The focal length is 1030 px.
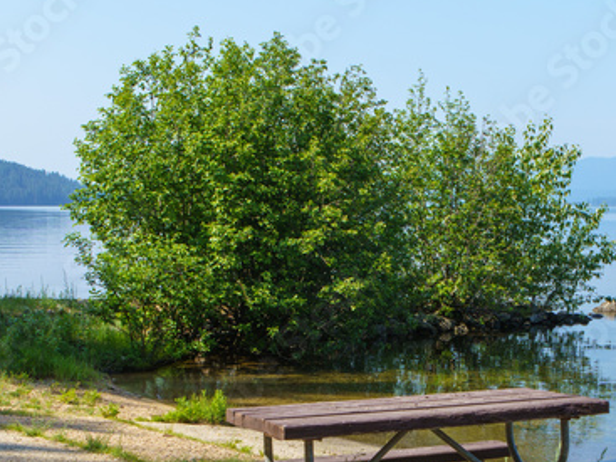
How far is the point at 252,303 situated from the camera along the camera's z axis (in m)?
22.2

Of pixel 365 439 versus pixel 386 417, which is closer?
pixel 386 417

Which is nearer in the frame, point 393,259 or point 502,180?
point 393,259

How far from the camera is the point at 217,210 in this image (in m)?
22.4

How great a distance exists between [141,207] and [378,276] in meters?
5.65

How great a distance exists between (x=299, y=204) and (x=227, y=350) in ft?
13.1

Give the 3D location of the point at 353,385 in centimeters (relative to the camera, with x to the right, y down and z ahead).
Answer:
(97, 330, 2189)

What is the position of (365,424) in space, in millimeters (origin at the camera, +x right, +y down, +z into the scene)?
(349, 1183, 6252)

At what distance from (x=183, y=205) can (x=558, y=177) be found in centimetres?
1389

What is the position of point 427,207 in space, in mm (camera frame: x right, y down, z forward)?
(3658, -709, 31562)

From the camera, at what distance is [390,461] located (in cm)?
729

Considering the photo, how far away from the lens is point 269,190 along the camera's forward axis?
22816 millimetres

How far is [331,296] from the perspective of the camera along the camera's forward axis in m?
23.1

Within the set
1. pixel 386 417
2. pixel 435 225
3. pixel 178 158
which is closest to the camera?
pixel 386 417

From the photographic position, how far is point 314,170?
23.6 metres

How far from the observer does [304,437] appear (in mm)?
6015

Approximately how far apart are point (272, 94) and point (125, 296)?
555 centimetres

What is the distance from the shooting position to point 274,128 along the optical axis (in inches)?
936

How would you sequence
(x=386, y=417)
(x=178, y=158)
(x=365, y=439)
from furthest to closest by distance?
(x=178, y=158), (x=365, y=439), (x=386, y=417)

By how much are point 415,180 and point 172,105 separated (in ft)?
34.2

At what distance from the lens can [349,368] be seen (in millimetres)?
24848

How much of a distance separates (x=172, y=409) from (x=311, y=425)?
1026 cm
